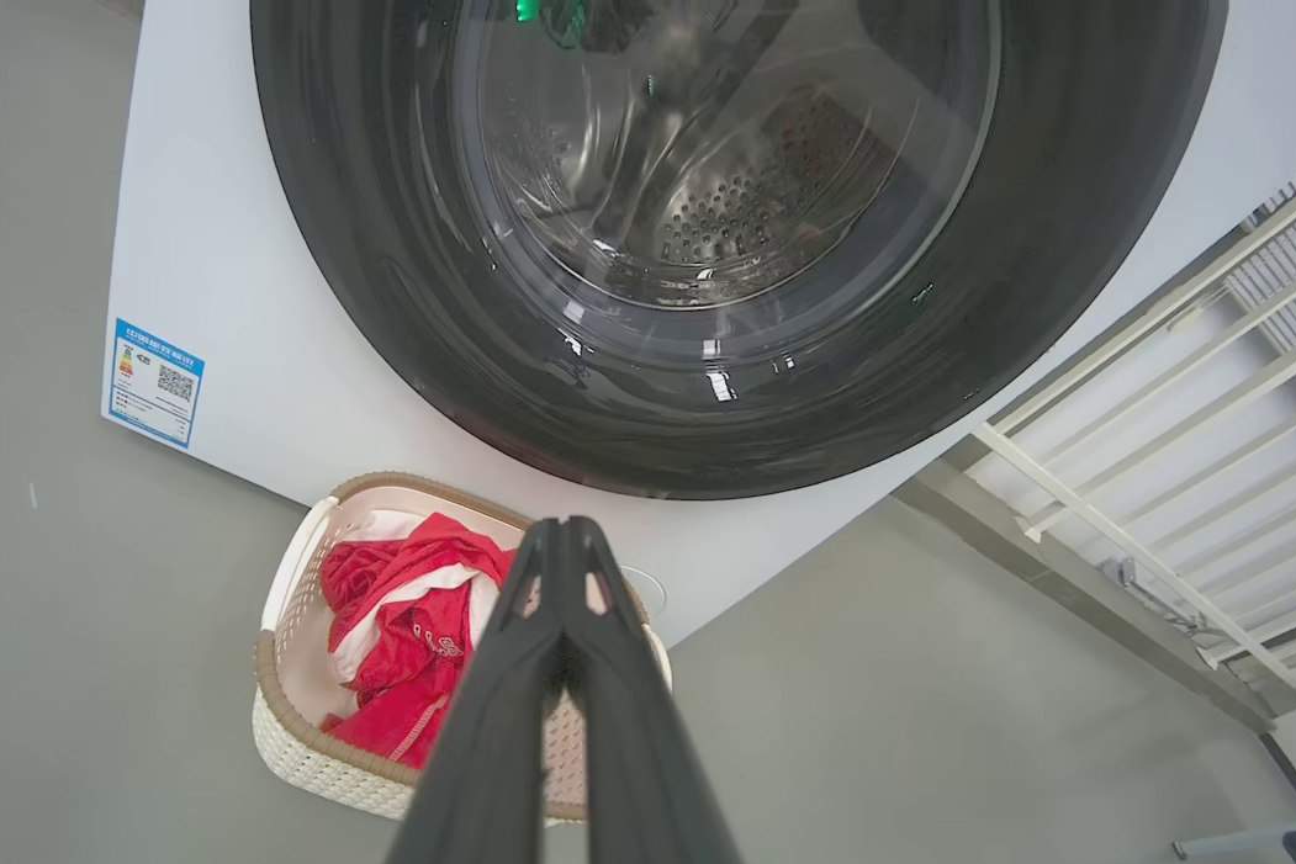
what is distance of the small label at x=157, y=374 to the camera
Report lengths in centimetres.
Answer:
Its depth is about 49 cm.
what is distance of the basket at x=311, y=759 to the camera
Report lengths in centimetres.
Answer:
Its depth is about 33 cm.
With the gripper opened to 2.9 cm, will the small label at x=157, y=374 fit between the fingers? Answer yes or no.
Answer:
No.
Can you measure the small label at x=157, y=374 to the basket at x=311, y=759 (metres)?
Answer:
My estimate is 0.34 m.
